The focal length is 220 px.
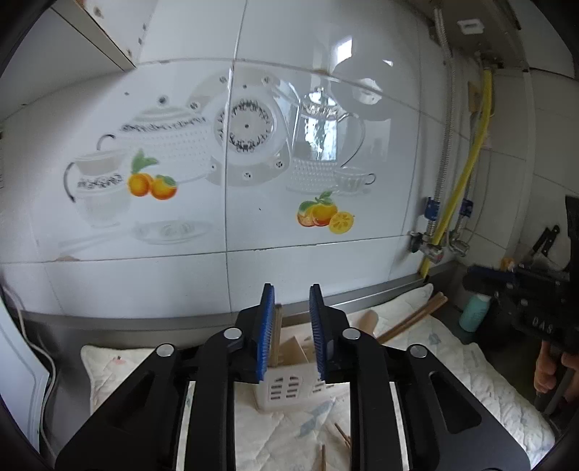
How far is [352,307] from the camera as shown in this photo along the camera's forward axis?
15.77 inches

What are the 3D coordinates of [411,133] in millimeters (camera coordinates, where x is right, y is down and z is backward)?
(216, -182, -330)

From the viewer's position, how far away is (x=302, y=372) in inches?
9.06

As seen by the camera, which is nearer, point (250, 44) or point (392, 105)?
point (250, 44)

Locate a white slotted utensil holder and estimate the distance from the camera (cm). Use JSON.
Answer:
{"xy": [286, 391], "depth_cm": 24.6}

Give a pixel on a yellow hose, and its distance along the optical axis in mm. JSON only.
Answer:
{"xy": [472, 159], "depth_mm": 320}

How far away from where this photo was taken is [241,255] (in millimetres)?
304

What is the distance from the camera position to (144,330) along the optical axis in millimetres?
265

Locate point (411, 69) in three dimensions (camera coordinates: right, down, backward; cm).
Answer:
(21.8, -30.2, -27.9)

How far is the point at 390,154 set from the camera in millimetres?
329

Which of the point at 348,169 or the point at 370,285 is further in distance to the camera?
the point at 370,285

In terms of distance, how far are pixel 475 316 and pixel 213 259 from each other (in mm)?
628

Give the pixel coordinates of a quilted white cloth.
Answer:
(275, 435)

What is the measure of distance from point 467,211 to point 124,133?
0.655 metres

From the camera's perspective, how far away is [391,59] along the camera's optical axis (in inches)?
10.26

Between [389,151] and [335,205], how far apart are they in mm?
135

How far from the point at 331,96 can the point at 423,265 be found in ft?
1.440

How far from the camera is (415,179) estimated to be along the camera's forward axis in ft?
1.221

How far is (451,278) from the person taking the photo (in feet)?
1.812

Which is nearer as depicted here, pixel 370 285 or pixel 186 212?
pixel 186 212
